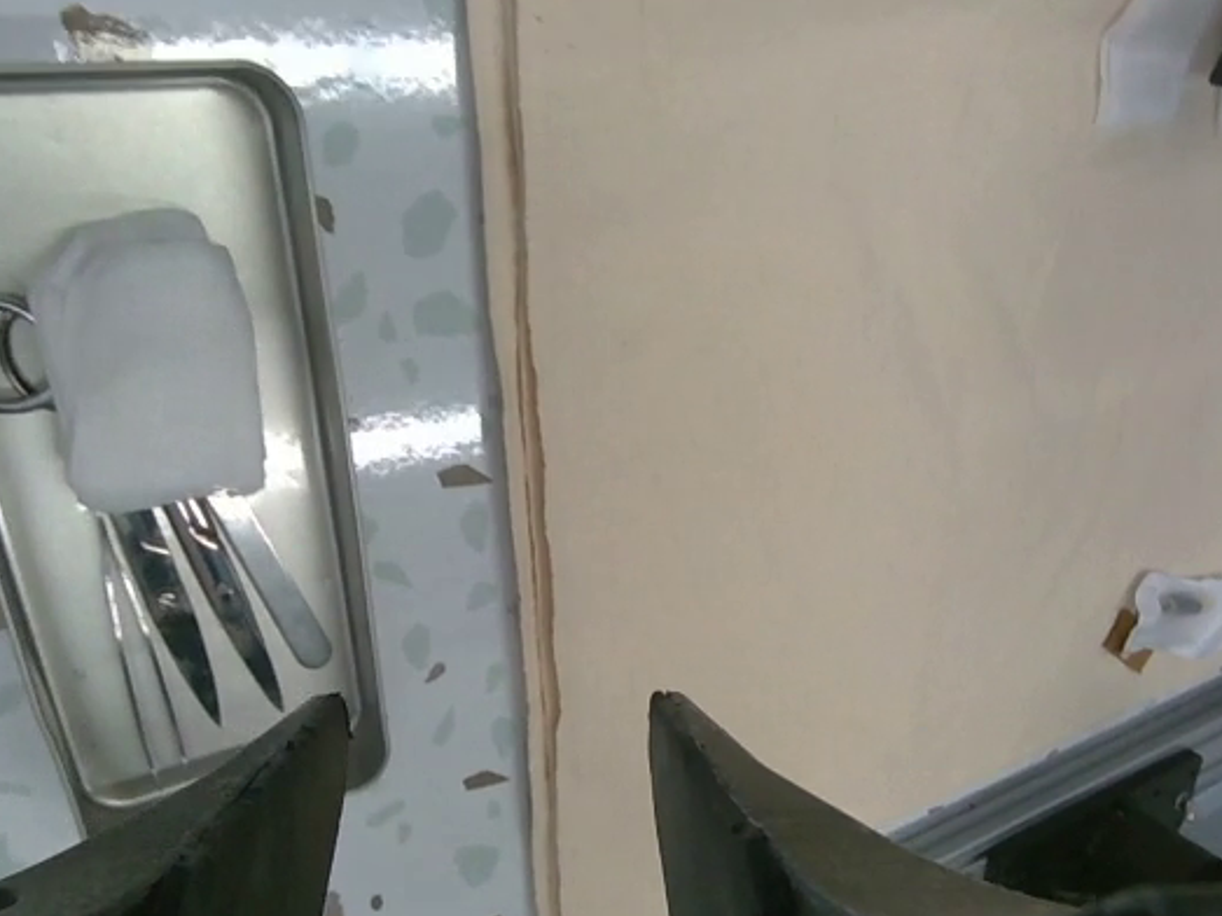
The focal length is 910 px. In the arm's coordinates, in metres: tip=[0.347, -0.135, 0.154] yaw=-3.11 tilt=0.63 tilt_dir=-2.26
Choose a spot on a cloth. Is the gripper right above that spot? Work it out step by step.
Cloth: at (153, 370)
Spot straight below the gripper: (304, 472)
Offset right in the image: about -0.038 m
Offset up in the image: about 0.035 m
Image right, in the arm's axes = (cos(yaw), sin(yaw)) = (cos(-3.11), sin(-3.11)) = (-1.000, -0.032)
Image up, in the arm's axes = (-sin(yaw), cos(yaw)) = (0.032, -1.000)
Move = offset right * image right + offset up * image up = -0.038 * (-1.000, -0.032) + 0.035 * (0.032, -1.000) = (0.039, -0.034) m
Goal = tip + move = (0.347, -0.135) + (0.039, -0.034) = (0.386, -0.169) m
Length of the move = sqrt(0.039^2 + (-0.034)^2) = 0.052 m
Lined up (within 0.02 m)? 0.052 >= 0.02, so no
